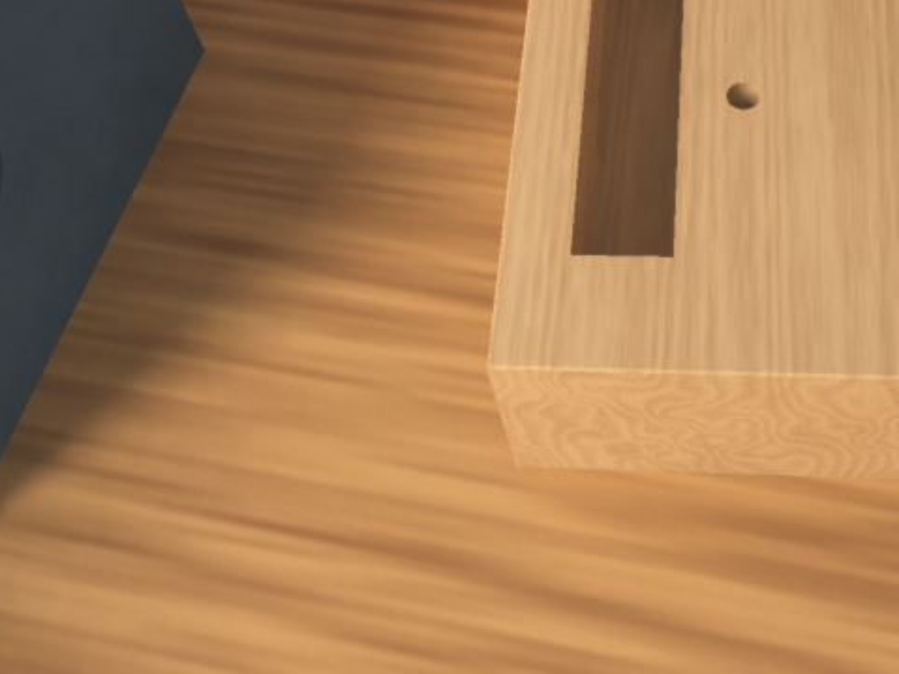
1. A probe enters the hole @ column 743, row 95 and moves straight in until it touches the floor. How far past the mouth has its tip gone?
0.6 cm
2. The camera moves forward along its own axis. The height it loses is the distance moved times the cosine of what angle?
29 deg
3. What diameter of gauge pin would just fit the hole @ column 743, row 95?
0.6 cm
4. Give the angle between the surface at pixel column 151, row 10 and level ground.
90 deg
